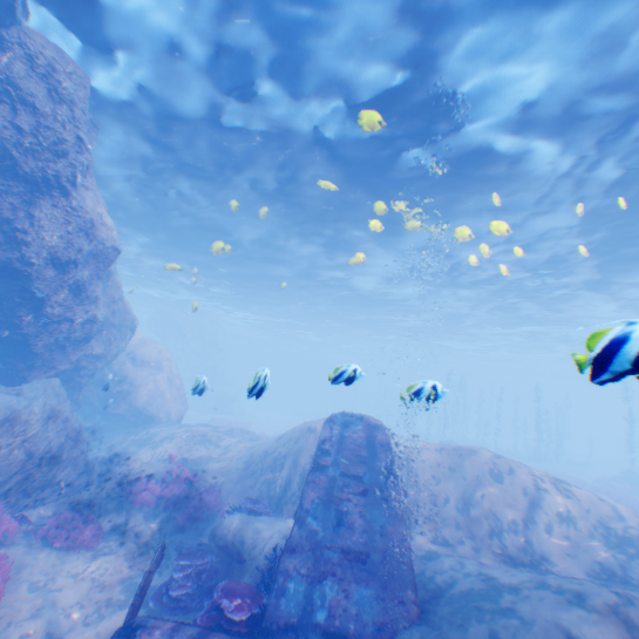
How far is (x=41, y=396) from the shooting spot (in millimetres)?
10552

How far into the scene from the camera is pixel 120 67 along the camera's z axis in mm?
10502

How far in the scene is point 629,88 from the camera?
31.6 ft

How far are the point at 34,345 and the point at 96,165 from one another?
891cm

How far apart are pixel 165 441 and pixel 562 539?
13.5 meters

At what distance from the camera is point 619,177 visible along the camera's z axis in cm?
1312

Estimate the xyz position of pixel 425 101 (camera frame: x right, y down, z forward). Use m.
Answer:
(2.93, -6.12, 10.66)

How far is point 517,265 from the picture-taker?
860 inches

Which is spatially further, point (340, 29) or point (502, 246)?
point (502, 246)

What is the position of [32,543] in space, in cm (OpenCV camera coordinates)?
(-718, 558, 907)

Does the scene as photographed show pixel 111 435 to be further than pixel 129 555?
Yes

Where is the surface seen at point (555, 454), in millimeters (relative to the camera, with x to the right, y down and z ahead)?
(23747, 13662, 38924)

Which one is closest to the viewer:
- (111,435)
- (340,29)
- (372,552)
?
(372,552)

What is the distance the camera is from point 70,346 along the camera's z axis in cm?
1264

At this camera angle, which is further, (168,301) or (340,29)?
(168,301)

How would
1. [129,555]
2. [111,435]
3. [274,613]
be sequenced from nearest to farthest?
1. [274,613]
2. [129,555]
3. [111,435]

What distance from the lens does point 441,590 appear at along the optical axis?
6.84 meters

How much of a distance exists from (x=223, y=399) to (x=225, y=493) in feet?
111

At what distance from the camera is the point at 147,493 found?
1176cm

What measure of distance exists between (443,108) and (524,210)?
718 cm

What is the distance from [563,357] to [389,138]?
51.4 m

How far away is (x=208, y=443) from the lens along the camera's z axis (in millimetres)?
15316

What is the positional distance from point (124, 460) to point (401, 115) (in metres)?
15.4
